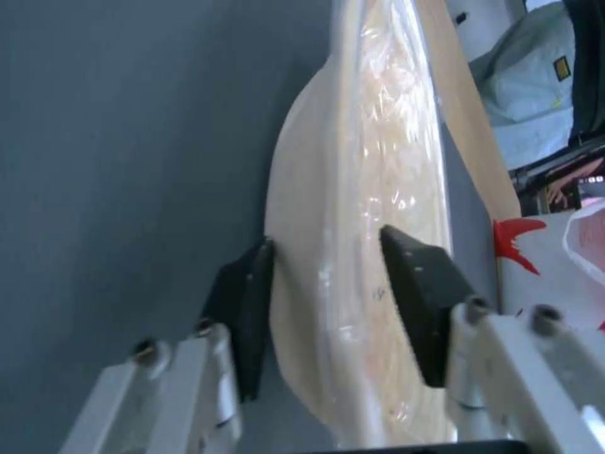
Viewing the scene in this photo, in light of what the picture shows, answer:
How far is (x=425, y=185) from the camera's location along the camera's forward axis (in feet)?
0.550

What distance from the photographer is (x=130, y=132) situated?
0.380 feet

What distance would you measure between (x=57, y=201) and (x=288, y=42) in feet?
0.482

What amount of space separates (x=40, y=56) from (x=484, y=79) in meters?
1.251

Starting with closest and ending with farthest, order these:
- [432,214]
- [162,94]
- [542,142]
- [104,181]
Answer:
[104,181] → [162,94] → [432,214] → [542,142]

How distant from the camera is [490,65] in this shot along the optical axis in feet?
3.432

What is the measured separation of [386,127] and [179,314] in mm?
117

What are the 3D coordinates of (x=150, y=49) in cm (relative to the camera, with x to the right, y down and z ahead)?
(-6.3, -5.8, 12.7)

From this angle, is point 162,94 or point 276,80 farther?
point 276,80

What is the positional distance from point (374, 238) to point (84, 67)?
13.4 centimetres

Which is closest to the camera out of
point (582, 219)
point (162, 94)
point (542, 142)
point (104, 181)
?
point (104, 181)

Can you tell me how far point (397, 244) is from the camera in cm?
11.0

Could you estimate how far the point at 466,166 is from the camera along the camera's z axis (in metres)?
0.476

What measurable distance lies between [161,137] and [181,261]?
0.039 m

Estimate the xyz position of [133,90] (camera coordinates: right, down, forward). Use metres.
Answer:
(-0.066, -0.042, 0.119)

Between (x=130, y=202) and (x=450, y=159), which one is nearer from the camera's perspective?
(x=130, y=202)

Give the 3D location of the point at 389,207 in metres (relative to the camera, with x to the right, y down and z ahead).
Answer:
(0.046, -0.010, 0.162)

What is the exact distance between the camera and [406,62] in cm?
15.7

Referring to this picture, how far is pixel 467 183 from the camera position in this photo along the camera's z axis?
1.500ft

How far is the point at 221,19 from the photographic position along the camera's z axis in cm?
15.8

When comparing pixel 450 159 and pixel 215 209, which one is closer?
pixel 215 209

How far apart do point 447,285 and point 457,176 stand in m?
0.381

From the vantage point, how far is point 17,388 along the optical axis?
8.5cm
